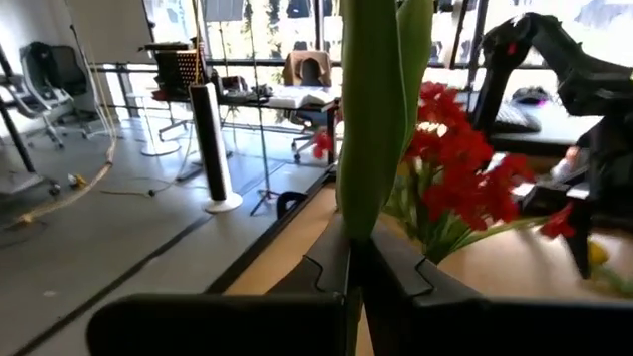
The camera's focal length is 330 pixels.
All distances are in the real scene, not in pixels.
[INFO] spatial distance the point at (187, 72) to the point at (119, 107): 227 cm
[INFO] spatial distance the point at (121, 238) to the point at (213, 30): 229 cm
[INFO] spatial distance the point at (173, 43) to the point at (558, 36): 235 cm
[INFO] the point at (141, 191) depth value: 275 cm
[INFO] the point at (213, 30) z-depth: 338 cm
[INFO] camera-to-point at (121, 238) distance: 215 cm
[INFO] farther one between the point at (119, 107) and the point at (558, 36): the point at (119, 107)
